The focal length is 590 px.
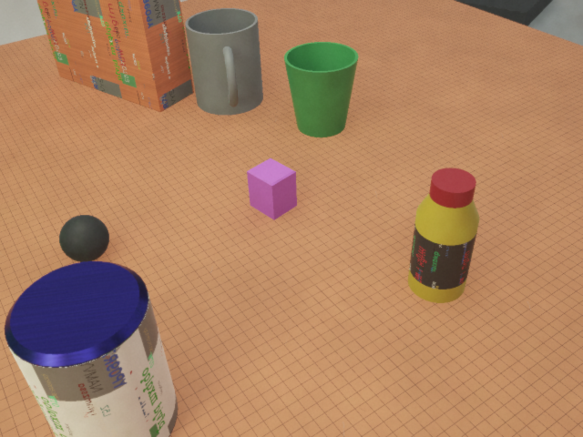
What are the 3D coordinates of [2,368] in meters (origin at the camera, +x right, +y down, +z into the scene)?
(-0.204, 0.106, 0.413)

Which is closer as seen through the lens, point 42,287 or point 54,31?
point 42,287

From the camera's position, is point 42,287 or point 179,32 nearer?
point 42,287

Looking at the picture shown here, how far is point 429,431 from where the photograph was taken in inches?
14.36

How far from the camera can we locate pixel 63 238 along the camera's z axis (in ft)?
1.555

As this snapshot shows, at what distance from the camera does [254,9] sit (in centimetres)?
96.3

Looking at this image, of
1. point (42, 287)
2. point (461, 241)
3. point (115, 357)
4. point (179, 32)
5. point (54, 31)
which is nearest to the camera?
point (115, 357)

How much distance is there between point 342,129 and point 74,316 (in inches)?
16.24

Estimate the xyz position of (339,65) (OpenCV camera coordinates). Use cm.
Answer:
(5.3, -16.9, 64.3)

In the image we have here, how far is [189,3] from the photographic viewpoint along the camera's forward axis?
998mm

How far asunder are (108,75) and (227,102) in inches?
6.32

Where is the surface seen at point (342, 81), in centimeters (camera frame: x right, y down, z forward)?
(5.1, -13.9, 59.6)

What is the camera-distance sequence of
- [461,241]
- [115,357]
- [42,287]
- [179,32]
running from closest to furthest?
1. [115,357]
2. [42,287]
3. [461,241]
4. [179,32]

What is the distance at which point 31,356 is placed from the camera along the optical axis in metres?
0.285

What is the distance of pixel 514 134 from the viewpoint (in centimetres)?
63.3

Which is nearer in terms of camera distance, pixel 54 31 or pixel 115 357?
pixel 115 357

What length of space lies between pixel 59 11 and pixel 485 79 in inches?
20.84

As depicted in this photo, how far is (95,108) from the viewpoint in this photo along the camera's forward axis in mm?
712

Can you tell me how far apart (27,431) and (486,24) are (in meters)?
0.808

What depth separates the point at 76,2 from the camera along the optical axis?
677mm

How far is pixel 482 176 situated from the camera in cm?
57.5

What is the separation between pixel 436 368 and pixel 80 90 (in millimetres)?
576

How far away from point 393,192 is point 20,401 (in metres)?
0.357
